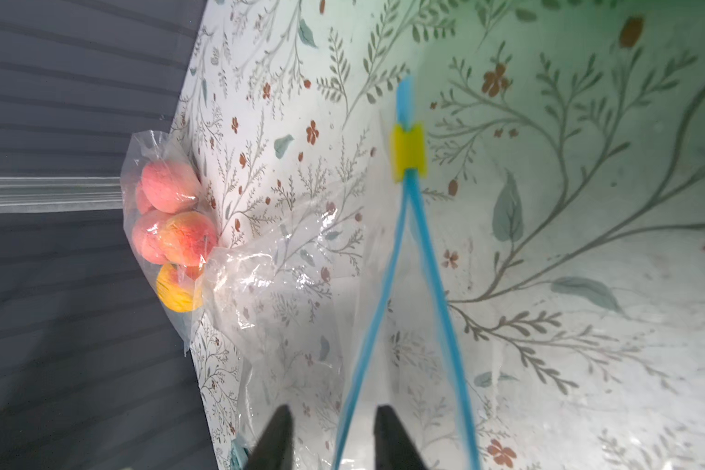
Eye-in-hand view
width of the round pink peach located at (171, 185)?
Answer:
around 78 millimeters
